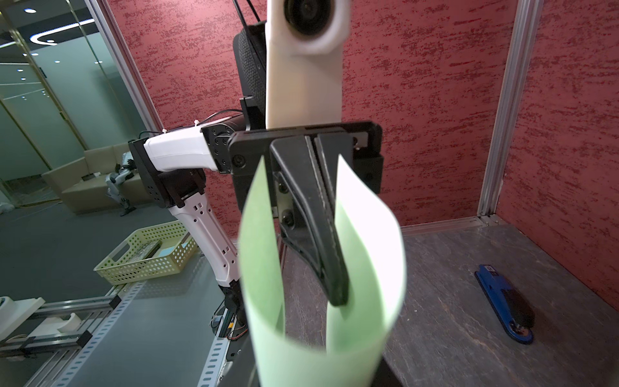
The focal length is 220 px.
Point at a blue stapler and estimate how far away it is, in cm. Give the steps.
Location: (510, 305)
Edges: (494, 310), (521, 295)
Size in pixels = sqrt((521 - 494)**2 + (310 - 295)**2) = 31 px
Physical size ~ 5.9 cm
Distance from the camera = focal length * physical size / size in pixels = 220 * 5.9 / 31 = 41.9 cm
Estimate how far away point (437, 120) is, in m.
0.641
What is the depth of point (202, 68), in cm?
59.9
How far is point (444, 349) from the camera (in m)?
0.426
